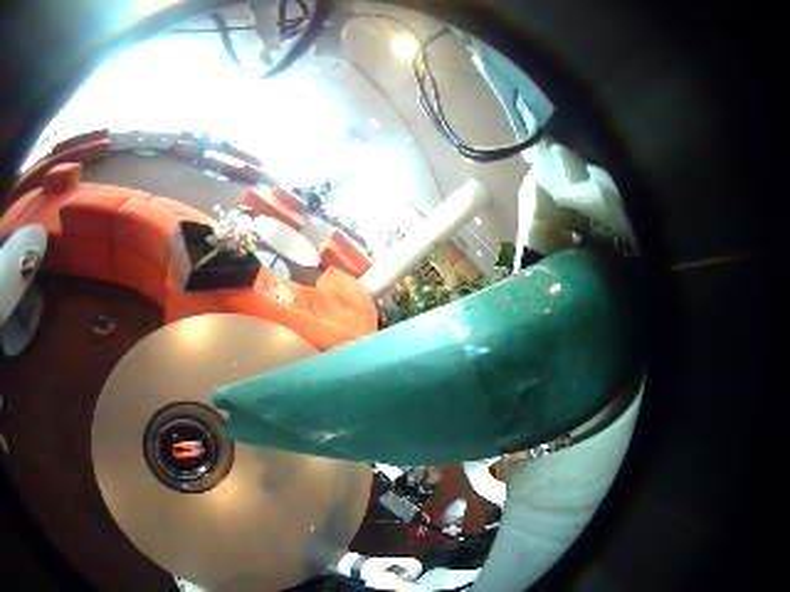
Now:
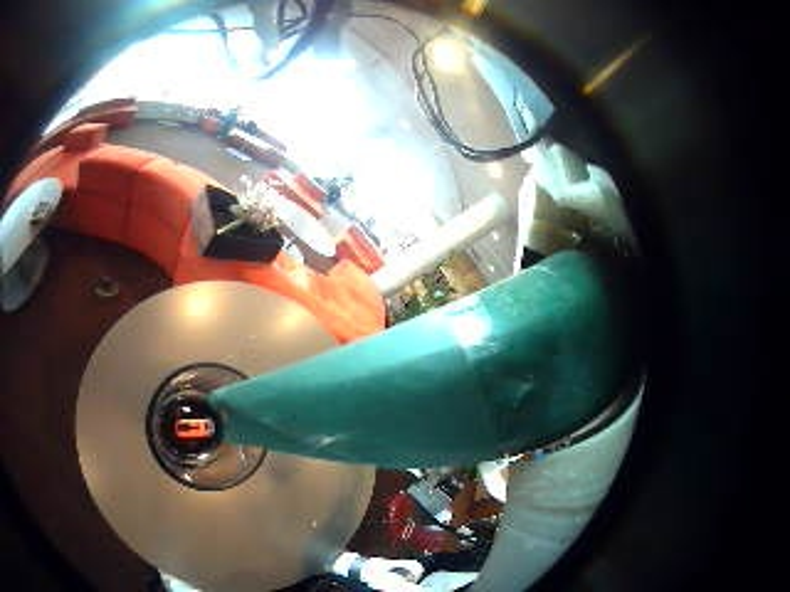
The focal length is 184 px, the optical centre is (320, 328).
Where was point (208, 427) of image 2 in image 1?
[200, 448]
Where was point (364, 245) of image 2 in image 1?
[349, 249]
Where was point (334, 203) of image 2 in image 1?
[315, 212]
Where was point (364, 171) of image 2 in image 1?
[344, 175]
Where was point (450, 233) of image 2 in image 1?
[434, 223]
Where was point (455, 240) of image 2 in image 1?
[440, 230]
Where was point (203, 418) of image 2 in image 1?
[196, 440]
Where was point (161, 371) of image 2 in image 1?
[159, 404]
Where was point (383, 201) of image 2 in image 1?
[364, 202]
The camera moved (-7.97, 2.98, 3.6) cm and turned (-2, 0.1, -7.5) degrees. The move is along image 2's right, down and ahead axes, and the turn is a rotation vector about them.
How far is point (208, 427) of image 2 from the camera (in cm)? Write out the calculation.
Same point in image 1: (200, 448)
Lens distortion: too large to triangulate
Depth by eye: about 24.7 cm
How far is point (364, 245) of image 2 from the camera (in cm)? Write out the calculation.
Same point in image 1: (349, 249)
Lens distortion: small
Without the rotation = (349, 249) rotated by (2, -0.1, 7.5) degrees = (360, 246)
Disparity in x = 360 - 364 = -4 px, too small to triangulate
Depth by eye: about 333.4 cm
